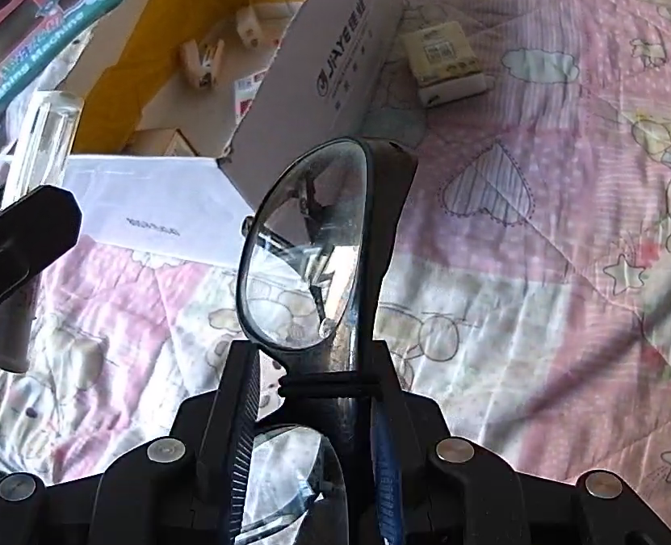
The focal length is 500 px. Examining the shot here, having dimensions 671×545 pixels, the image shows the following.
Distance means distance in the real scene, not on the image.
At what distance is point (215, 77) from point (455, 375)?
1.211ft

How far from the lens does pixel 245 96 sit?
422 millimetres

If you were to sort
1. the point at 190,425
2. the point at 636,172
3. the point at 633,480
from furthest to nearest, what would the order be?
1. the point at 636,172
2. the point at 633,480
3. the point at 190,425

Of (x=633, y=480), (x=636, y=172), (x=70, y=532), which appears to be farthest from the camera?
(x=636, y=172)

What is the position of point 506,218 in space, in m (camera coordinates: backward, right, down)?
(-0.307, 0.111, -0.033)

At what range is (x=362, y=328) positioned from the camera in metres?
0.114

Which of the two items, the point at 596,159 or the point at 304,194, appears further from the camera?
the point at 596,159

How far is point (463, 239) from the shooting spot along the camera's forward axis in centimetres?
30.9

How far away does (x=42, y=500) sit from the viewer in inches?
2.57

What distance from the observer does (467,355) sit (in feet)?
0.895

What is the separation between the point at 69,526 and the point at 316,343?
0.071m

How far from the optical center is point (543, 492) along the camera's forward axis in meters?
0.075

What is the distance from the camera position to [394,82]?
39.6 cm

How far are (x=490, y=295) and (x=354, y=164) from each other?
7.12 inches

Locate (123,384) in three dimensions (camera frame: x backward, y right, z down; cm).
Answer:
(-33.0, -15.1, 8.3)

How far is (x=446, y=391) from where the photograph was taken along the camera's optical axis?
10.51 inches

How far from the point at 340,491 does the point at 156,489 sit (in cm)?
4.6

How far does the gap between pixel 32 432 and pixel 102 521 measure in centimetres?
34.7

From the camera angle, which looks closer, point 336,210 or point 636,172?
point 336,210

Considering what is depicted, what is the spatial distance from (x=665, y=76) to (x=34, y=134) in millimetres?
420

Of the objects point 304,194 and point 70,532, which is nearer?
point 70,532

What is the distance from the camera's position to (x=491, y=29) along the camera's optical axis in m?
0.396

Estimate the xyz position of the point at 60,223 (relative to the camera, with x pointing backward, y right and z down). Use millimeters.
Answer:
(-116, -72, -12)
